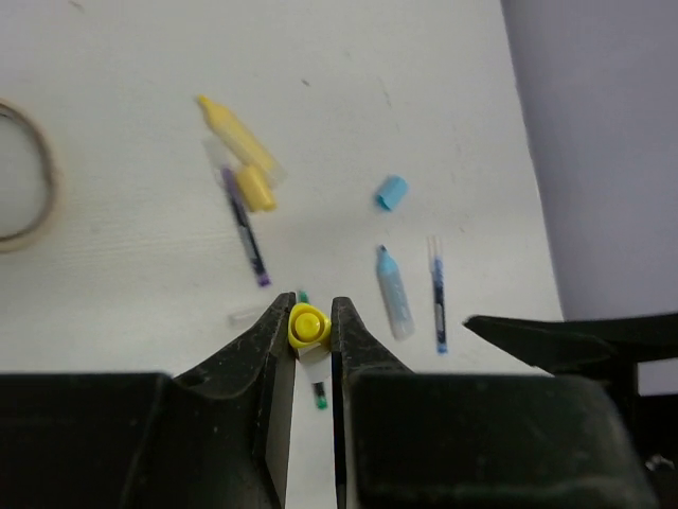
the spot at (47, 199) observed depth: 30.5 cm
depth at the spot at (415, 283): 49.0 cm
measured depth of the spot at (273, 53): 41.9 cm
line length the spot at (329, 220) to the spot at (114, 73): 23.0 cm
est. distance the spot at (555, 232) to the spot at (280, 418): 70.9 cm
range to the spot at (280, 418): 9.6 cm
